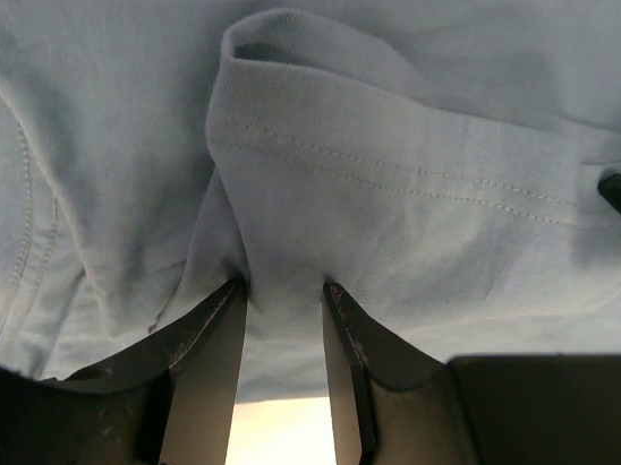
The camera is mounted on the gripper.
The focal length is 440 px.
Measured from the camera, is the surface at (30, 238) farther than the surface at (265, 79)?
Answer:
Yes.
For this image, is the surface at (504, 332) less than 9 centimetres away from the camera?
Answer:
No.
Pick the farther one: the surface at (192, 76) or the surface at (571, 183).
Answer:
The surface at (571, 183).
